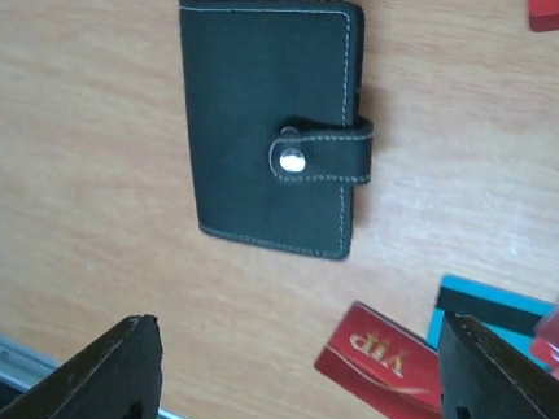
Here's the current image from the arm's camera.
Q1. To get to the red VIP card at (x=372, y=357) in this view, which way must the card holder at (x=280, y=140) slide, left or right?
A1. Right

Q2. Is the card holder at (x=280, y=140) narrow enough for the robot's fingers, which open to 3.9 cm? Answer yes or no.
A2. No

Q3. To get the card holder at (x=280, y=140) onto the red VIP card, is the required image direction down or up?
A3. Down

